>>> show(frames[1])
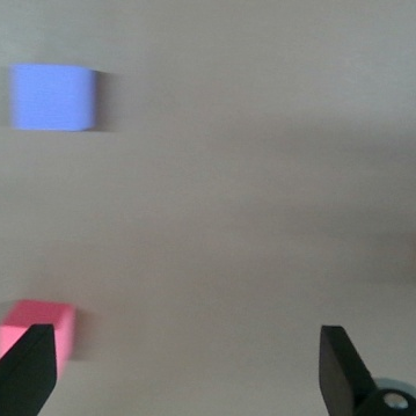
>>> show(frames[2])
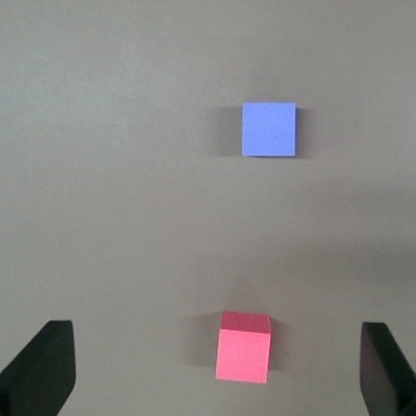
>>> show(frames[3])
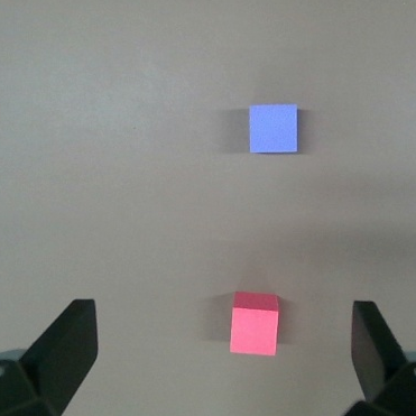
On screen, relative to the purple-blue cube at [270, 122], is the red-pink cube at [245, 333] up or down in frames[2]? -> Down.
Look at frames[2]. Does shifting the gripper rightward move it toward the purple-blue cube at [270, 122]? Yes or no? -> Yes.
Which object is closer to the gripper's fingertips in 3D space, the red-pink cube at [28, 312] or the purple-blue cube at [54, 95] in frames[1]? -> The purple-blue cube.
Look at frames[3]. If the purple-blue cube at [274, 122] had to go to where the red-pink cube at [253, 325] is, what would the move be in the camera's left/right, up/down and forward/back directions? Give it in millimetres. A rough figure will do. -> Left 26 millimetres, down 265 millimetres, forward 15 millimetres.
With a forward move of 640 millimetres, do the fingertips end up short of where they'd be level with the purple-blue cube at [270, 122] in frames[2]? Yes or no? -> No.
